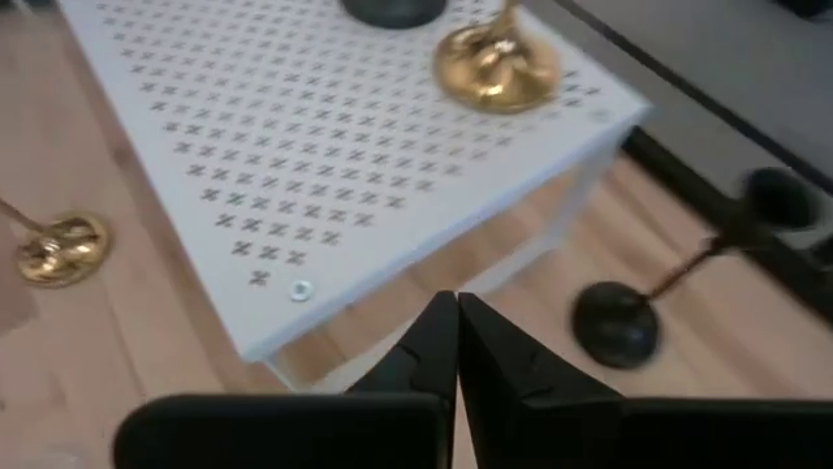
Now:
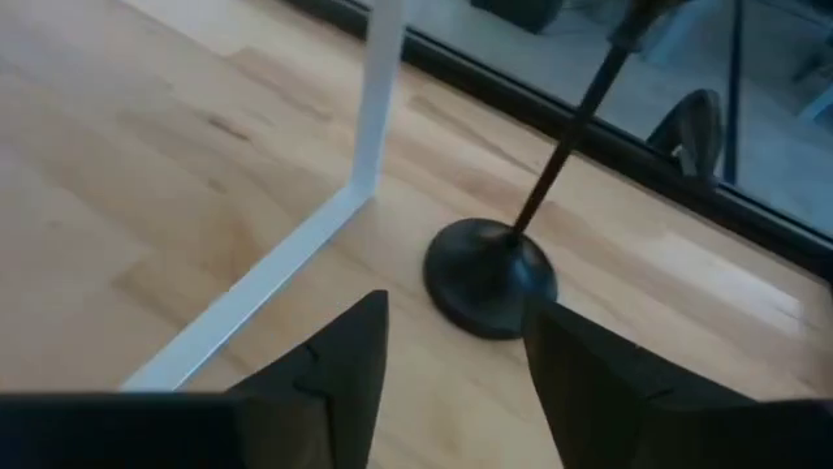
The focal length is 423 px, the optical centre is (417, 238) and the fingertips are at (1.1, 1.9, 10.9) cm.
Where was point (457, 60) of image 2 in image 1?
[656, 151]
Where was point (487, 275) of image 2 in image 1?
[611, 326]
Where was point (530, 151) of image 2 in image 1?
[685, 235]
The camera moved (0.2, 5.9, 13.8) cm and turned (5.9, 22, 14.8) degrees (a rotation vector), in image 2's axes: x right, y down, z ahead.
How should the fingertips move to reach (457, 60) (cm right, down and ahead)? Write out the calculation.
Match in image 1: (656, 151)
Lens distortion: small
With the camera's turn undone = (656, 151) rotated by (-5.9, -22, -14.8) degrees = (452, 172)
Disparity in y = 172 - 60 = 112 px
Pixels from centre = 172 - 238 = -66 px
Depth = (focal length · move down - pixels from centre · move ahead) / disparity = (423 · 5.9 - (-66) · 13.8) / 112 = (2495.7 - (-910.8)) / 112 = 3406.5 / 112 = 30.4 cm
Right of the camera = (x - centre x) · depth / focal length = (457 - 417) · 30.4 / 423 = 2.9 cm
Down from the camera = (y - centre y) · depth / focal length = (60 - 238) · 30.4 / 423 = -12.8 cm
From the fingertips = (right, down, depth) - fingertips = (2.9, -12.8, 30.4) - (1.1, 1.9, 10.9) = (1.8, -14.7, 19.5) cm
Between the fingers? no
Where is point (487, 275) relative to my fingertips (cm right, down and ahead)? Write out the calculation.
Match in image 1: (611, 326)
Lens distortion: small
With the camera's turn undone = (611, 326) rotated by (-5.9, -22, -14.8) degrees = (460, 332)
Disparity in y = 332 - 275 = 57 px
Pixels from centre = 332 - 238 = 94 px
Depth = (focal length · move down - pixels from centre · move ahead) / disparity = (423 · 5.9 - 94 · 13.8) / 57 = (2495.7 - 1297.2) / 57 = 1198.5 / 57 = 21.0 cm
Right of the camera = (x - centre x) · depth / focal length = (487 - 417) · 21.0 / 423 = 3.5 cm
Down from the camera = (y - centre y) · depth / focal length = (275 - 238) · 21.0 / 423 = 1.8 cm
From the fingertips = (right, down, depth) - fingertips = (3.5, 1.8, 21.0) - (1.1, 1.9, 10.9) = (2.4, -0.1, 10.1) cm
Between the fingers? no
